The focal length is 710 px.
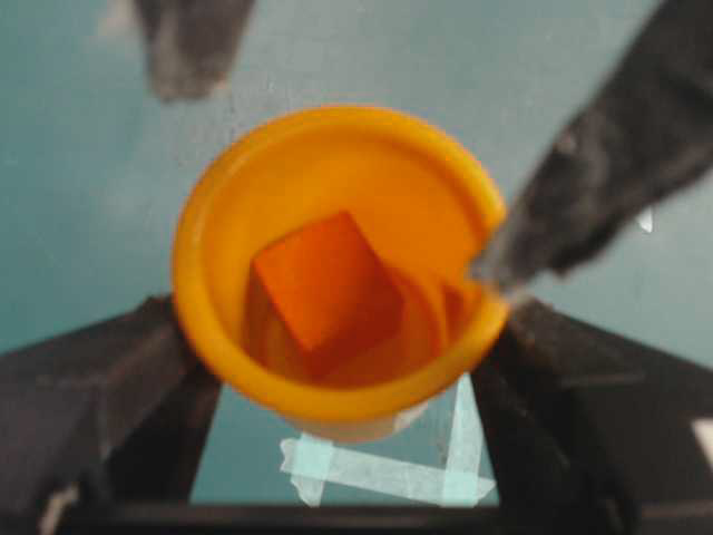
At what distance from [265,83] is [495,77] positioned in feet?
0.340

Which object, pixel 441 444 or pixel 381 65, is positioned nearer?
pixel 441 444

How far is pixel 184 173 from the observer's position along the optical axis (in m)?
0.293

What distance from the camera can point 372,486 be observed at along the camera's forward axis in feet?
0.811

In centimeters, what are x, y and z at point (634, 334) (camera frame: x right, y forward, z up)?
(11.3, 27.6, -2.8)

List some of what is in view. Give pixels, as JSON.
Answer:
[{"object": "orange block", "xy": [325, 282]}]

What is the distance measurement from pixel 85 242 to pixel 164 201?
35 mm

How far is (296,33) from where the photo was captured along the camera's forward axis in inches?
12.83

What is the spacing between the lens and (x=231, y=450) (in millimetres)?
249

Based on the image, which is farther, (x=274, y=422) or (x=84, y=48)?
(x=84, y=48)

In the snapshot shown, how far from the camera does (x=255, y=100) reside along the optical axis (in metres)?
0.309

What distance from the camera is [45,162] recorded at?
0.957 ft

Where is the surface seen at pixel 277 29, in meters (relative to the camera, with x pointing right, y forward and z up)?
(-0.030, 0.326, 0.108)

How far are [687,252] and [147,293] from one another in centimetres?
21.8

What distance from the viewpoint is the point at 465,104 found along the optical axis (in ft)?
1.033

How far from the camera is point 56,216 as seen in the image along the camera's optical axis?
28.2 cm

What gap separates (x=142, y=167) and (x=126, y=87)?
0.138 feet
